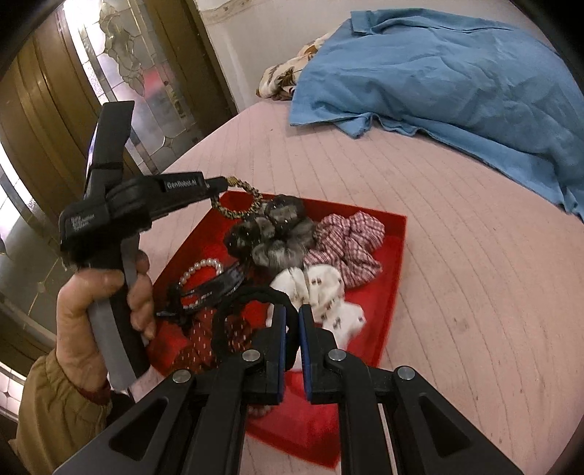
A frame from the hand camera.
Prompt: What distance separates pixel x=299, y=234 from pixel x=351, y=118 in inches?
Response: Just about 13.6 inches.

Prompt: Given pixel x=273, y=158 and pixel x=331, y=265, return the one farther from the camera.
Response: Pixel x=273, y=158 is farther.

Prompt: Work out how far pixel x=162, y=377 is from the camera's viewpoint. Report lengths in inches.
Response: Depth: 7.4 inches.

